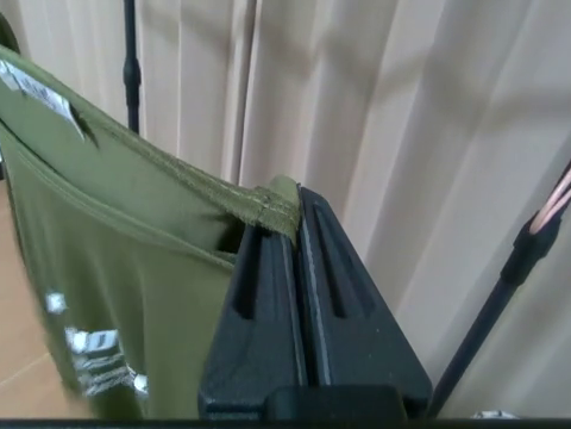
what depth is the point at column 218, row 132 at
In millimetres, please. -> 933 millimetres
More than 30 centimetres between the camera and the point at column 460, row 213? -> yes
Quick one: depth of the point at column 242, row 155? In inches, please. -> 36.5 inches
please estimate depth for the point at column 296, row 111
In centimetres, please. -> 82.3 centimetres
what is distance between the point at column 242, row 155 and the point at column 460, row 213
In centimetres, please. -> 48.7 centimetres
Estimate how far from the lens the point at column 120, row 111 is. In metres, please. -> 1.107 metres
